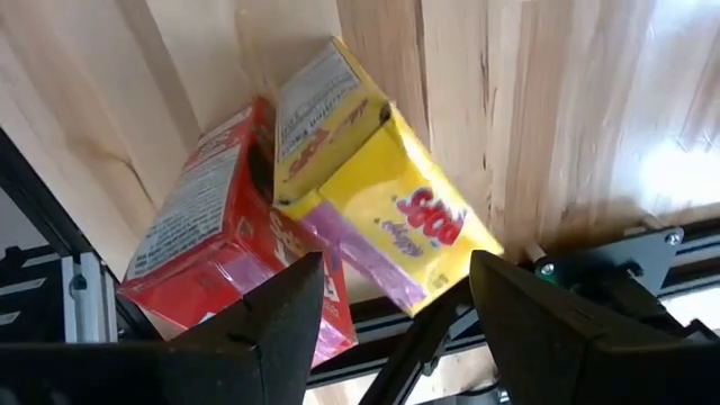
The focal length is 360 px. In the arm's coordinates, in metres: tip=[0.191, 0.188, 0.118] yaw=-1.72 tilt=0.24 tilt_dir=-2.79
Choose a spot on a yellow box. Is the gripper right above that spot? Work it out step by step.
Yellow box: pixel (383, 203)
Spot straight below the gripper: (399, 259)
Offset right in the image ≈ -0.005 m
Offset up in the image ≈ 0.019 m
Image right, in the arm's axes = (cos(yaw), sin(yaw)) = (cos(-1.72), sin(-1.72)) = (-0.149, -0.989)
Image up, in the arm's axes = (-sin(yaw), cos(yaw)) = (0.989, -0.149)
Move = offset right * image right + offset up * image up = -0.005 * (-0.149, -0.989) + 0.019 * (0.989, -0.149) = (0.020, 0.002) m
New position = tip + move = (0.191, 0.188) + (0.020, 0.002) = (0.211, 0.190) m
Length of the move = sqrt(0.020^2 + 0.002^2) = 0.02010 m
Lined up (within 0.02 m)? 0.02010 >= 0.02, so no
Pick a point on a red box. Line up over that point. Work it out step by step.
Red box: pixel (214, 253)
Spot straight below the gripper: (399, 259)
Offset right in the image ≈ -0.054 m
Offset up in the image ≈ 0.005 m
Image right, in the arm's axes = (cos(yaw), sin(yaw)) = (cos(-1.72), sin(-1.72)) = (-0.149, -0.989)
Image up, in the arm's axes = (-sin(yaw), cos(yaw)) = (0.989, -0.149)
Move = offset right * image right + offset up * image up = -0.054 * (-0.149, -0.989) + 0.005 * (0.989, -0.149) = (0.013, 0.053) m
New position = tip + move = (0.191, 0.188) + (0.013, 0.053) = (0.204, 0.241) m
Length of the move = sqrt(0.013^2 + 0.053^2) = 0.055 m
Lined up to begin with (within 0.02 m)? 0.055 >= 0.02, so no
